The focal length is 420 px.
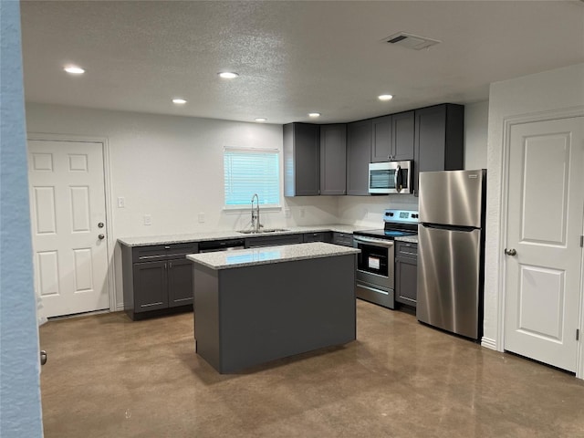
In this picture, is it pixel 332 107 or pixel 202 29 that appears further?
pixel 332 107

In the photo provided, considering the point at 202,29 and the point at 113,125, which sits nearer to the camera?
the point at 202,29

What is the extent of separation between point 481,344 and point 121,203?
4.20m

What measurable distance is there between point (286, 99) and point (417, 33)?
2.05m

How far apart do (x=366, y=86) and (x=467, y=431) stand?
284 cm

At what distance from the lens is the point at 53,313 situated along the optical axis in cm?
476

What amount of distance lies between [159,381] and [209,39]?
2499mm

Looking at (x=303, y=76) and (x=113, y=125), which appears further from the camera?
(x=113, y=125)

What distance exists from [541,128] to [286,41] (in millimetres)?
2236

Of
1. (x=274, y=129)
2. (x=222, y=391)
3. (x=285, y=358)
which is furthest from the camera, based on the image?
(x=274, y=129)

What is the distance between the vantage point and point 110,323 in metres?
4.67

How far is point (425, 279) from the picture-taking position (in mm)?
4488

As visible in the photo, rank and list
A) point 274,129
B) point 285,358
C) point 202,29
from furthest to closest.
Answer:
point 274,129 → point 285,358 → point 202,29

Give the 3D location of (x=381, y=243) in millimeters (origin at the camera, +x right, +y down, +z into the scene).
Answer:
(1099, 296, 5191)

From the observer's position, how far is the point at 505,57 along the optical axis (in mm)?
3008

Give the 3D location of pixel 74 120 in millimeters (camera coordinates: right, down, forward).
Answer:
(-2436, -1098, 4754)

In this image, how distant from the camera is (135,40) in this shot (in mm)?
2617

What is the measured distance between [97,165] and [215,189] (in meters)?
1.49

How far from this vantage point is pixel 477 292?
3.99 meters

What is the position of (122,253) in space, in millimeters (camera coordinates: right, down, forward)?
(-2006, 405, 5031)

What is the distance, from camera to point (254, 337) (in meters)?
3.45

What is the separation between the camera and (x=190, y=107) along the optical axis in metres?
4.76

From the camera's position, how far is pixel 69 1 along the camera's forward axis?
6.80 ft
